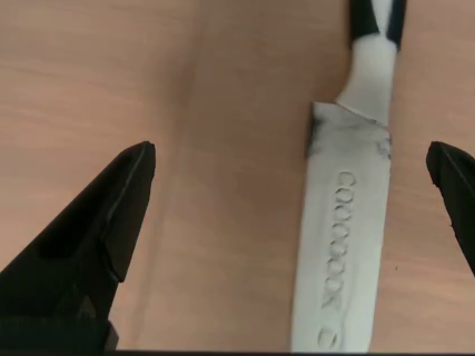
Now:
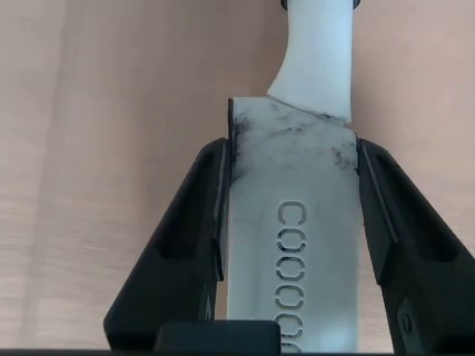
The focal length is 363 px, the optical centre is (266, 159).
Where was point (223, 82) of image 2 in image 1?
[295, 69]
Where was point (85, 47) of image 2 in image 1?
[188, 32]
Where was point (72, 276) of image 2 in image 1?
[170, 208]
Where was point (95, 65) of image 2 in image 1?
[195, 46]
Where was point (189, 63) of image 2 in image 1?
[270, 52]
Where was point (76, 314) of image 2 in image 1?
[171, 237]
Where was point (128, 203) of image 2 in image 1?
[215, 157]
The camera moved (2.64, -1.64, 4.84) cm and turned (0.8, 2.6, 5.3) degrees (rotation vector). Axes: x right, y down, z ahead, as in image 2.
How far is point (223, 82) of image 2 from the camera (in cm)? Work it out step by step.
In image 1: (295, 69)
Lens distortion: small
With the camera's turn undone = (295, 69) rotated by (-0.8, -2.6, -5.3) degrees = (270, 73)
Disparity in x = 270 - 223 = 47 px
Pixels from centre = 270 - 266 = 4 px
Depth = (focal length · move right - pixels from centre · move ahead) / disparity = (363 · 2.64 - 4 · 4.84) / 47 = (958.32 - 19.36) / 47 = 938.96 / 47 = 20.0 cm
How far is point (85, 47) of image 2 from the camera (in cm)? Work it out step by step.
In image 1: (188, 32)
Lens distortion: small
With the camera's turn undone = (188, 32) rotated by (-0.8, -2.6, -5.3) degrees = (160, 45)
Disparity in x = 160 - 85 = 75 px
Pixels from centre = 160 - 266 = -106 px
Depth = (focal length · move right - pixels from centre · move ahead) / disparity = (363 · 2.64 - (-106) · 4.84) / 75 = (958.32 - (-513.04)) / 75 = 1471.36 / 75 = 19.6 cm
